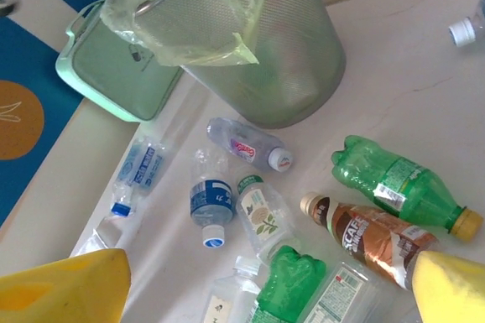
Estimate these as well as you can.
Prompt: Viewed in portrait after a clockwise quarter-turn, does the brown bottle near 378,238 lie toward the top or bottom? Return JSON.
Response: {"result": "bottom"}

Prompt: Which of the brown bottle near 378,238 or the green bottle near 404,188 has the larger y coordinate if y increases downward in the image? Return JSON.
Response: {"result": "the brown bottle"}

